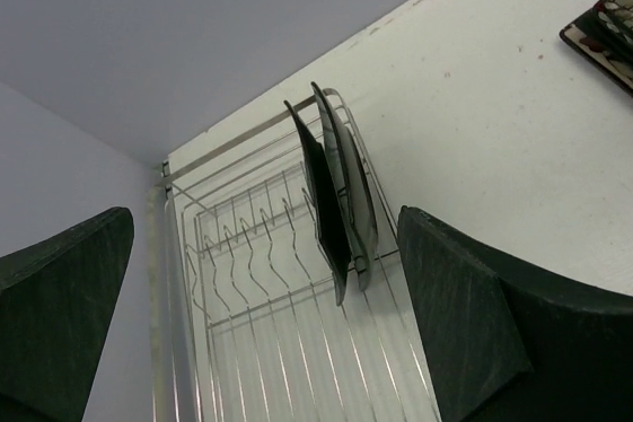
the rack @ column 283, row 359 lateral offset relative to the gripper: 1 centimetre to the right
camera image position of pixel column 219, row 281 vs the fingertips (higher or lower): lower
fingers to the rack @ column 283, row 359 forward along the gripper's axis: 7 centimetres
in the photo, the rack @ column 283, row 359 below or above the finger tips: below
